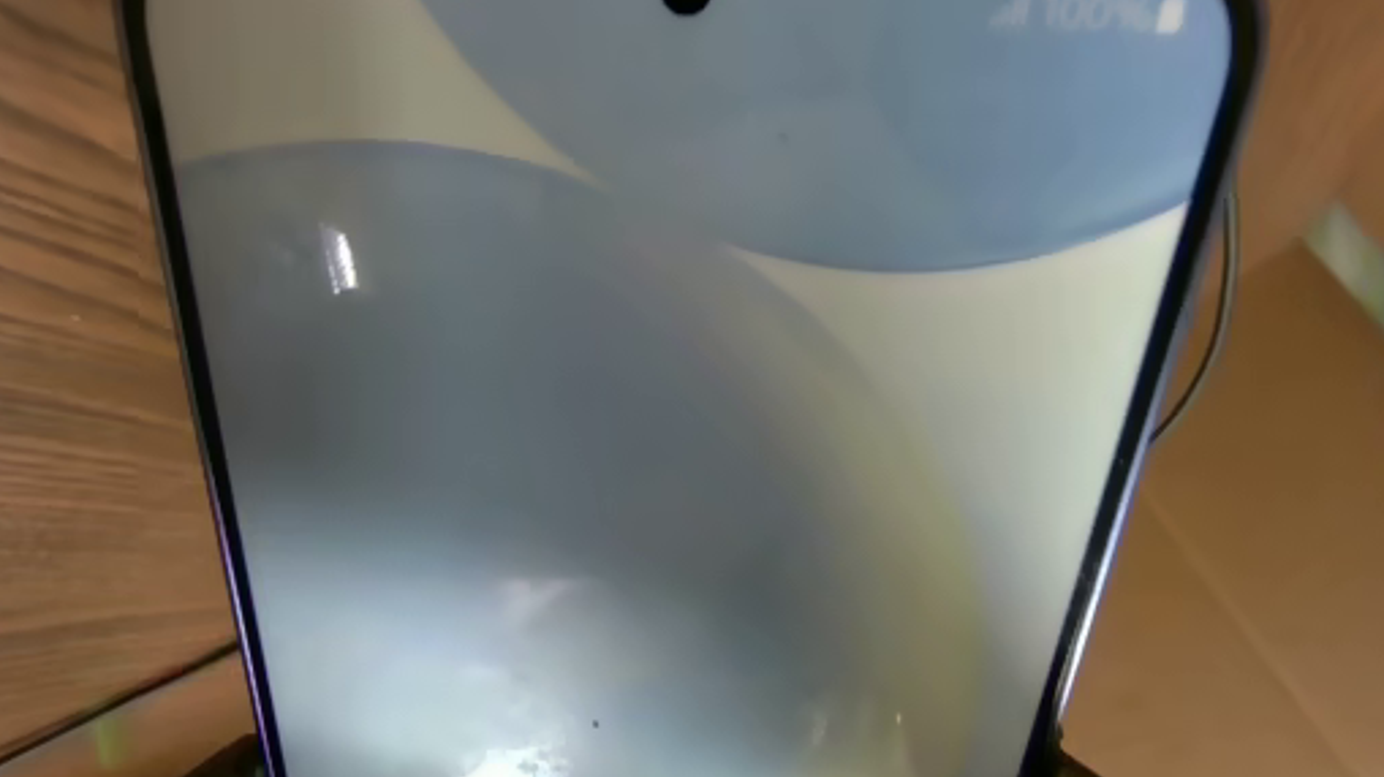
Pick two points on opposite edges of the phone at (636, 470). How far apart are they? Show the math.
Real size ≈ 7.6 cm
Opposite edges: (208, 470), (1132, 470)
Apparent size = 1132 - 208 = 924 px
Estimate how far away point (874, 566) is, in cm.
7.6
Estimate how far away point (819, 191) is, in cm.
6.3
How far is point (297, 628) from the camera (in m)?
0.080
